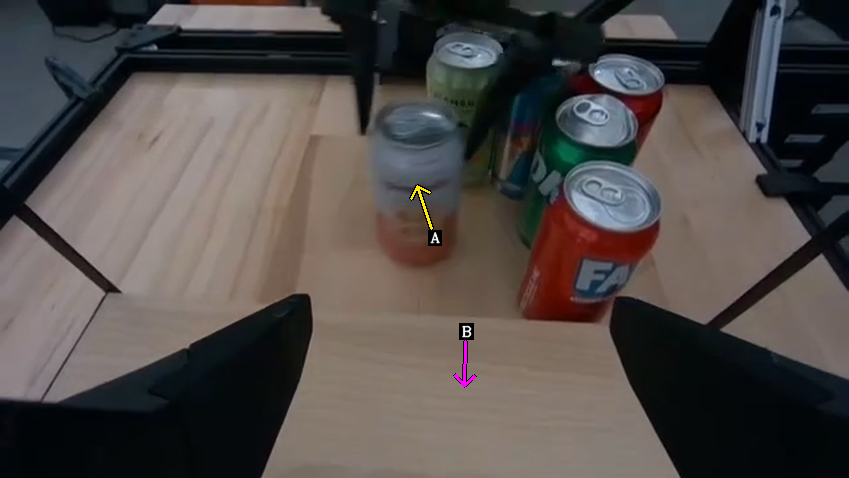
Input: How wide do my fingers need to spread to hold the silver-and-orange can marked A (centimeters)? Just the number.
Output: 5.9
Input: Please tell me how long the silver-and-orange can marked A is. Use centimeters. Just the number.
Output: 12.9
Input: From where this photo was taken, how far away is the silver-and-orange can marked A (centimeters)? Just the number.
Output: 28.9
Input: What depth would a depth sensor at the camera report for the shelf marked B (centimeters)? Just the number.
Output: 25.3
